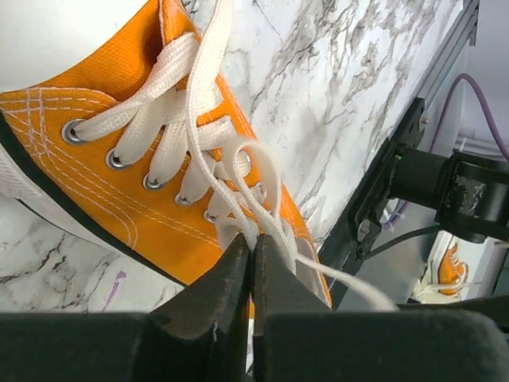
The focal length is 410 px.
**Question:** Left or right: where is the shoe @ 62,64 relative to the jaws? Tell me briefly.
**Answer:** I'm going with left.

